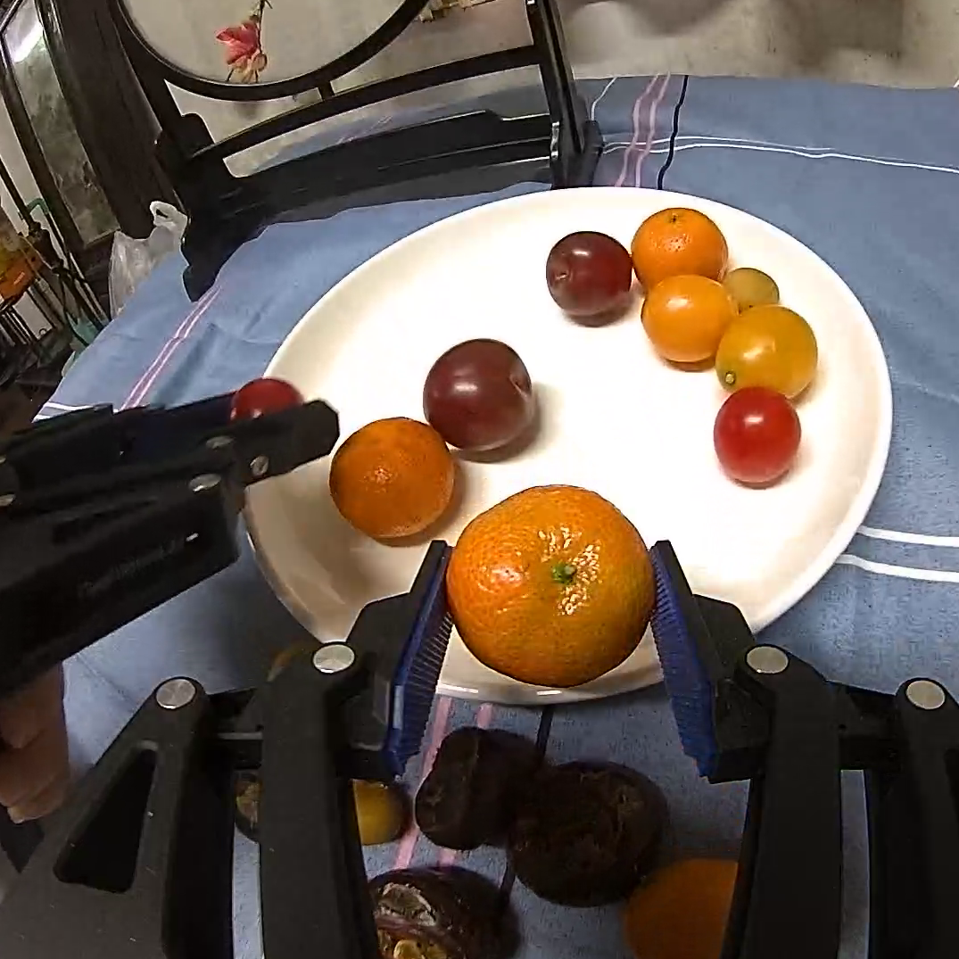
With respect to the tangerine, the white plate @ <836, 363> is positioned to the right in the frame.
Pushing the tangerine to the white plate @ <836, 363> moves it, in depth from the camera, farther
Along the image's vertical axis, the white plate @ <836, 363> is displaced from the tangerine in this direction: up.
